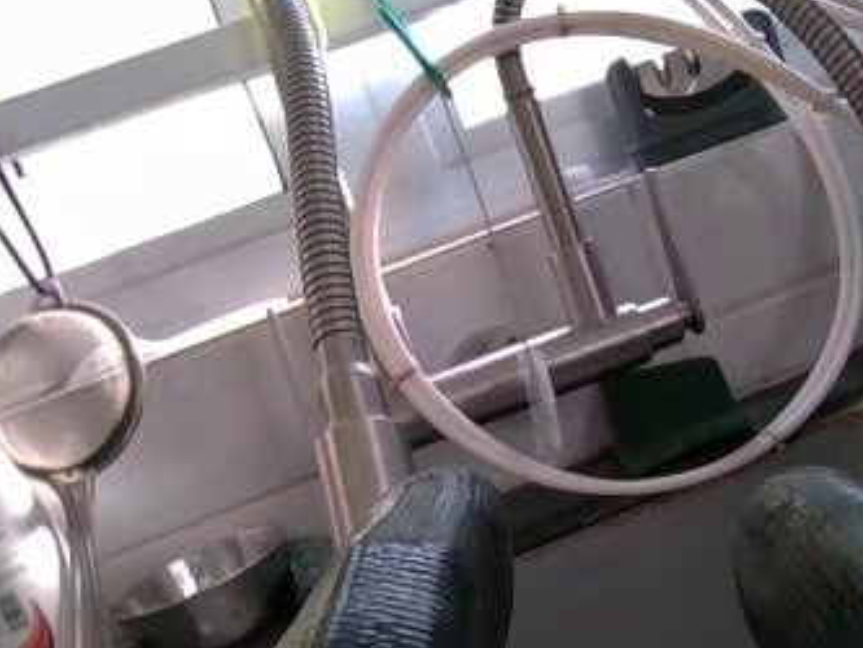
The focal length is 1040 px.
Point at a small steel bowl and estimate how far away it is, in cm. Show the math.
Location: (221, 592)
Endpoints: (130, 635), (290, 565)
Size in pixels = sqrt((290 - 130)^2 + (635 - 565)^2) = 175 px
True size ≈ 7.4 cm
Depth = focal length * true size / size in pixels = 1040 * 7.4 / 175 = 44.0 cm
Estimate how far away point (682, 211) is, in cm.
50.9
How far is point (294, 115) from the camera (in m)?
0.30
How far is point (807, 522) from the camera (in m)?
0.09
